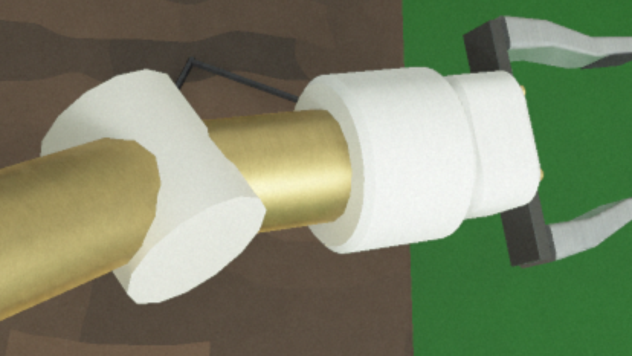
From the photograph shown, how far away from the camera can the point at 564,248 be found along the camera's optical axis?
0.523 metres

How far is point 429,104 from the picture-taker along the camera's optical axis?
487 millimetres

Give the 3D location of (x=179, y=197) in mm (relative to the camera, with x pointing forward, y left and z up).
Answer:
(436, 46, -7)

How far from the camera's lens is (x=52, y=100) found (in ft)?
2.162

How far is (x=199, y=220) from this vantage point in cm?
43.9

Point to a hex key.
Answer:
(232,77)

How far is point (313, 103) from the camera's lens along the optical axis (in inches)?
19.78

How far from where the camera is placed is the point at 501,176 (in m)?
0.501

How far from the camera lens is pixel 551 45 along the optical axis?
54.2cm

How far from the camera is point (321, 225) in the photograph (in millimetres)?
509
